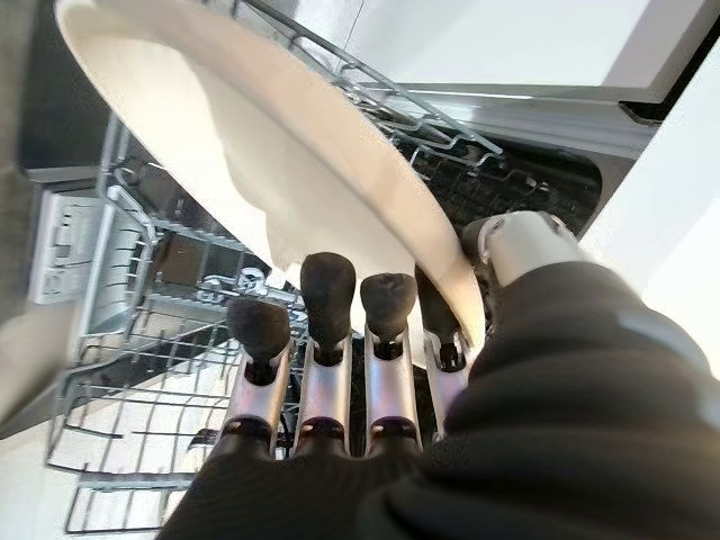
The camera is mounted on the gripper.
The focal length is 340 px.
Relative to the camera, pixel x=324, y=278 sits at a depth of 8.8 centimetres.
